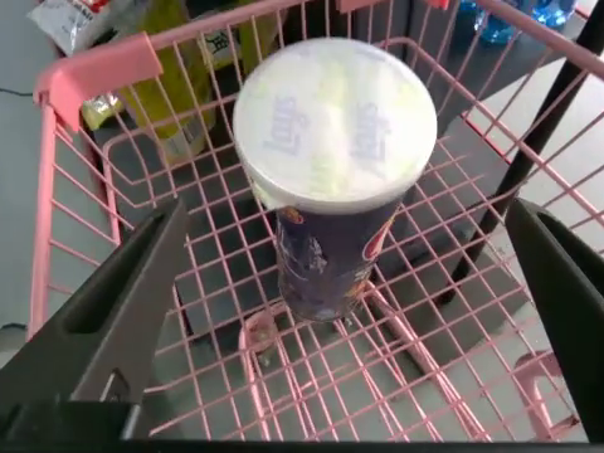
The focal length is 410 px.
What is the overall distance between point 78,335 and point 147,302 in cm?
1.9

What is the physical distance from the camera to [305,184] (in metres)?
0.141

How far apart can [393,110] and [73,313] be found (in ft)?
0.395

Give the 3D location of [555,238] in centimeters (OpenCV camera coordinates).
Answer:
(6.3, 0.3, 10.1)

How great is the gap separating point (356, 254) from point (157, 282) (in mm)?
101

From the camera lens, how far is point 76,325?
0.269 feet

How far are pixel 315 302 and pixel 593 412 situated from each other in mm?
175

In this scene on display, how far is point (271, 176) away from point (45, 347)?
0.087m

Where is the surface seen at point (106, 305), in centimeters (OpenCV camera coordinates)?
(-4.2, 1.7, 9.0)

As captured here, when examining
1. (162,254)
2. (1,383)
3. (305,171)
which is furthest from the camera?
(305,171)

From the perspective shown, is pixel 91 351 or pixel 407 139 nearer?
pixel 91 351

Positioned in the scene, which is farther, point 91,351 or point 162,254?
point 162,254

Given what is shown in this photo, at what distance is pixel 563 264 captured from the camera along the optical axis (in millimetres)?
92

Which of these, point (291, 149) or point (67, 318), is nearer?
point (67, 318)

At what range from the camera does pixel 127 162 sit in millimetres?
540

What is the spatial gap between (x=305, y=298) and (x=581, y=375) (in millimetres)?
173

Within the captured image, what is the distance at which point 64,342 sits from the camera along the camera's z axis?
7.5 cm

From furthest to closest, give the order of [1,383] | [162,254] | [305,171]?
[305,171]
[162,254]
[1,383]

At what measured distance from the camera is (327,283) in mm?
213

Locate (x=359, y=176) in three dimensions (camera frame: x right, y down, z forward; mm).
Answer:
(19, -17, 140)

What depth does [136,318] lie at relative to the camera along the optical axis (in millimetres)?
88

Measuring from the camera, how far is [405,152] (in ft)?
0.480

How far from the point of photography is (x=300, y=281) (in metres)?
0.222
